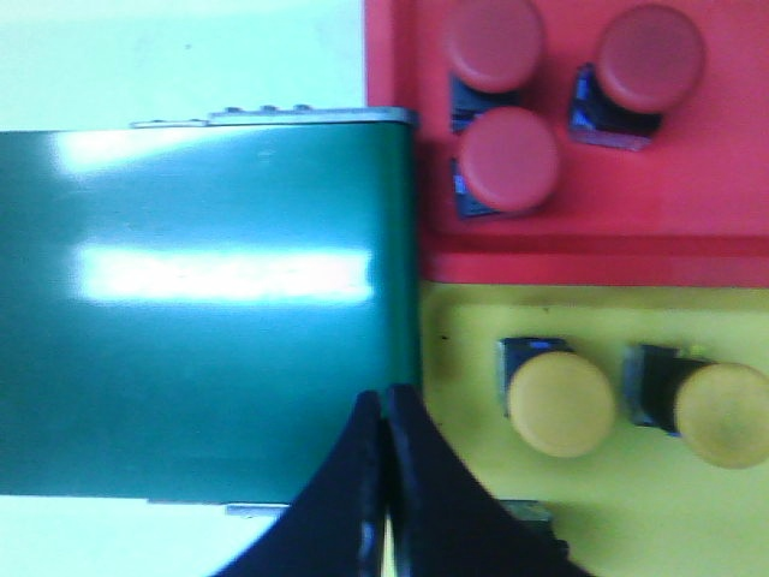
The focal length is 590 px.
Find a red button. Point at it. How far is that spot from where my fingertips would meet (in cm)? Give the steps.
Where the fingertips would meet: at (395, 437), depth ~ 11.7 cm
Red button: at (495, 36), depth ~ 21.8 cm
Forward = object depth - fingertip depth = 21.8 - 11.7 = 10.1 cm
Right of the fingertips ~ 3.9 cm
Down from the fingertips ~ -11.9 cm
Total distance = sqrt(forward**2 + right**2 + down**2) = sqrt(10.1**2 + 3.9**2 + (-11.9)**2) = 16.1 cm
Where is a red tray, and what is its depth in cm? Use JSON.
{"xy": [674, 213], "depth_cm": 28.5}
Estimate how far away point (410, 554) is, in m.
0.07
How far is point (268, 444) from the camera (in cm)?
23.1
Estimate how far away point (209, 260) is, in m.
0.23
